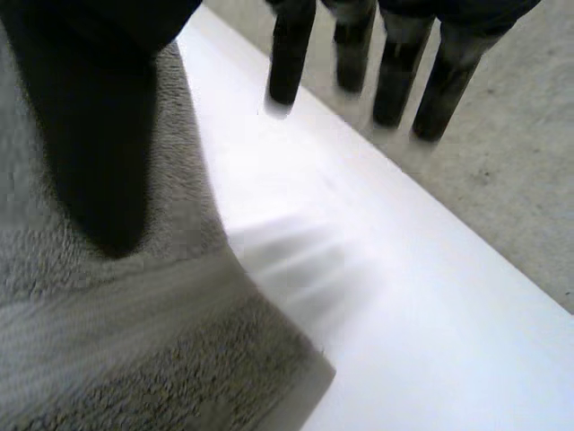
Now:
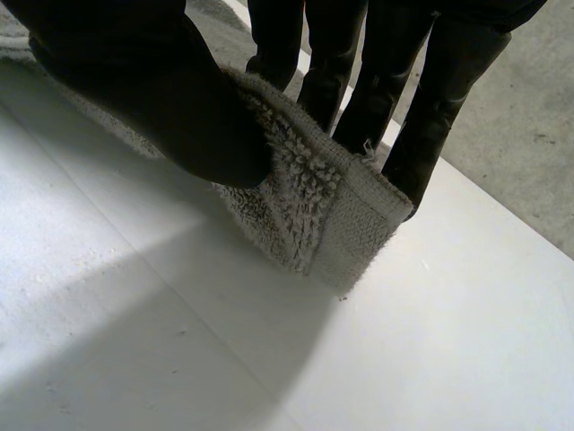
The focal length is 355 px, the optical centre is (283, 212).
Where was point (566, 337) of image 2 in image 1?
out of view
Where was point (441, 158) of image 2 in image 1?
[512, 266]
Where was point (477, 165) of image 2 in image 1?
[557, 279]
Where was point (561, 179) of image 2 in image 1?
out of view
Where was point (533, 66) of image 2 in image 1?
out of view
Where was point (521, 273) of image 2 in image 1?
out of view
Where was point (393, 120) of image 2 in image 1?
[457, 218]
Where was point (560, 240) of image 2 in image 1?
out of view
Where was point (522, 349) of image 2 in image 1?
out of view
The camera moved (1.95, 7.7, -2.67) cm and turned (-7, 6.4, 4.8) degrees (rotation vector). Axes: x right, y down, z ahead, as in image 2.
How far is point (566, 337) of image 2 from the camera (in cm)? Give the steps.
Same point in image 1: out of view, so can't triangulate
Estimated depth: about 31.3 cm
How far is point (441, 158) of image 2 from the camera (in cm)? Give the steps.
Same point in image 1: (512, 266)
Lens distortion: small
With the camera's turn undone = (512, 266) rotated by (7, -6.4, -4.8) degrees = (460, 204)
Shift in y = 204 - 158 = 46 px
Pixels from centre = 204 - 212 = -8 px
Depth = (focal length * move down - pixels from centre * move ahead) / shift = (355 * 7.7 - (-8) * (-2.67)) / 46 = (2733.5 - 21.36) / 46 = 2712.14 / 46 = 59.0 cm
